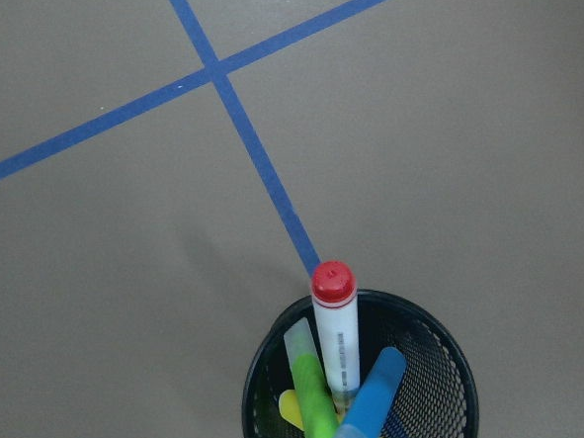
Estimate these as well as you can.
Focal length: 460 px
Tell me: the red cap near (333, 282) or the yellow highlighter near (291, 408), which is nearer the camera? Answer: red cap
which one is more distant the cup near (451, 354) or the spot at (386, 277) Answer: spot at (386, 277)
Give me the range from the camera to the spot at (75, 208). Use centimeters. Just the number. Answer: 27.6
I need to know which is nearer the camera, the spot at (114, 246) or the blue pen near (367, 404). Answer: blue pen near (367, 404)
Is the gap between the camera and the green highlighter near (312, 394) smaller than 31 cm? (Y/N) Answer: Y
Distance of the cup near (451, 354) relative to the yellow highlighter near (291, 408) (centimeters)? Just the number. Answer: 8.4
Which is further off, the spot at (106, 362) or the spot at (445, 415)? Answer: spot at (106, 362)
